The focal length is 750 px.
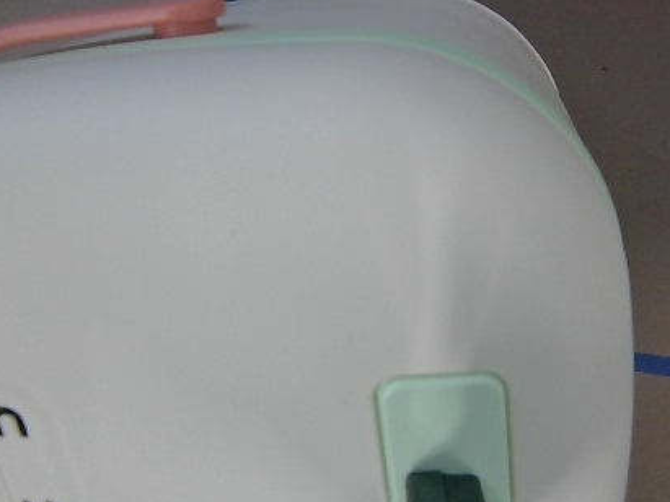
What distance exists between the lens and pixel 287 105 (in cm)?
13.8

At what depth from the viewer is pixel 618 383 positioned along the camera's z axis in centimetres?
14.9

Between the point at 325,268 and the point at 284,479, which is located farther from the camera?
the point at 284,479

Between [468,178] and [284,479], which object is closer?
[468,178]

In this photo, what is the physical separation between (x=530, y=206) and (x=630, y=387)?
49 millimetres

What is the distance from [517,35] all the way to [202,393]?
18.1 centimetres

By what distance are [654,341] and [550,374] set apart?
0.21 metres

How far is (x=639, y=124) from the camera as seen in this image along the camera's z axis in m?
0.29

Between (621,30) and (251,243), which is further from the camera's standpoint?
(621,30)

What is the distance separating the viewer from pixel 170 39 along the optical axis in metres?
0.16

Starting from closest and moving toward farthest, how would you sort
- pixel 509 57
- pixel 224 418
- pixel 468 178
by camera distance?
pixel 468 178 → pixel 224 418 → pixel 509 57

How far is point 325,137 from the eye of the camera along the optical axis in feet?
0.44

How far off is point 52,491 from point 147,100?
0.298 ft

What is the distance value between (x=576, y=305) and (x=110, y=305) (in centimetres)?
9.0

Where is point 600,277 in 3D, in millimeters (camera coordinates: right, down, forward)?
(51, 5, 142)

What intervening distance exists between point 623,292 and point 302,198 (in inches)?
2.67

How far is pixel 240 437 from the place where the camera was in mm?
157

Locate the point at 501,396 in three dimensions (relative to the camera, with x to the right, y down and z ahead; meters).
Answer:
(0.032, 0.028, 0.143)

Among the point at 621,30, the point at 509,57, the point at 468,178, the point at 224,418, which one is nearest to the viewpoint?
the point at 468,178

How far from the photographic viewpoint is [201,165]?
0.456 feet

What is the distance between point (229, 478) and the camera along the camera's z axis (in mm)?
162

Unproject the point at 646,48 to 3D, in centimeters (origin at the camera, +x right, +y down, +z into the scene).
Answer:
(11.9, -7.8, 27.9)

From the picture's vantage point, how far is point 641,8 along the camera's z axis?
0.898 feet
